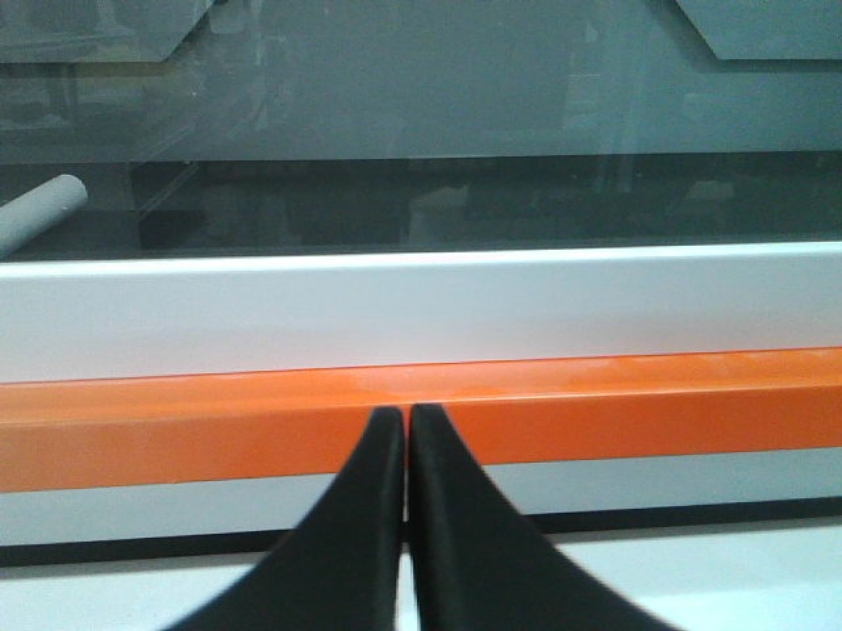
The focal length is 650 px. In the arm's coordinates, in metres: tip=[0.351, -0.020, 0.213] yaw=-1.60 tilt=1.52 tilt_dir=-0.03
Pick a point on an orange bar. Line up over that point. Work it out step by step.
Orange bar: pixel (71, 434)
Where the gripper would land: (413, 590)
Error right in the picture ≈ -0.095 m
Error up in the picture ≈ 0.053 m
Picture right, in the arm's axes = (cos(yaw), sin(yaw)) = (cos(-1.60), sin(-1.60)) = (-0.029, -1.000)
Picture up, in the arm's axes = (-sin(yaw), cos(yaw)) = (1.000, -0.029)
Move = error right × picture right + error up × picture up = -0.095 × (-0.029, -1.000) + 0.053 × (1.000, -0.029) = (0.056, 0.093) m
New position = tip + move = (0.351, -0.020) + (0.056, 0.093) = (0.407, 0.073) m
Distance to move = √(0.056² + 0.093²) = 0.109 m
Lined up before the move (within 0.02 m)? 0.109 ≥ 0.02, so no
